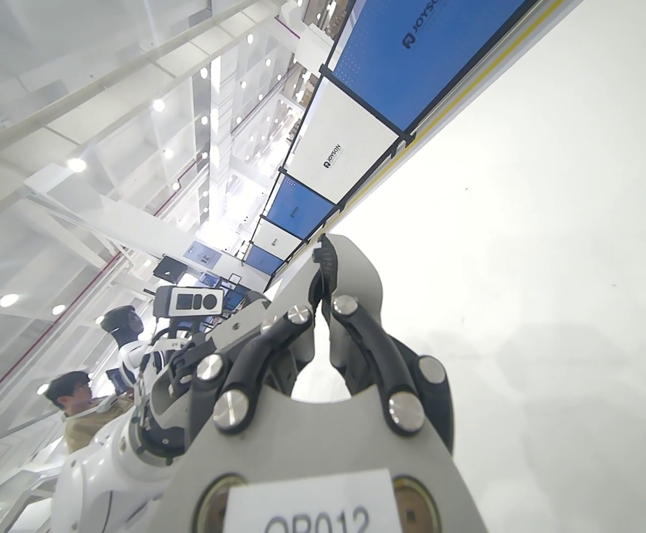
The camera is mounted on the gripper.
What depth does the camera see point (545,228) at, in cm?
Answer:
18.8 cm
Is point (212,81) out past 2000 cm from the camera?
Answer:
No
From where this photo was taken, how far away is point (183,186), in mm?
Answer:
6470 mm
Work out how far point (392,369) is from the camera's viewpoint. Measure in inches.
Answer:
2.7 in
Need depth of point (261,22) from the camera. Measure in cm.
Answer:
619.5 cm
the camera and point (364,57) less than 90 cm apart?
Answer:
No
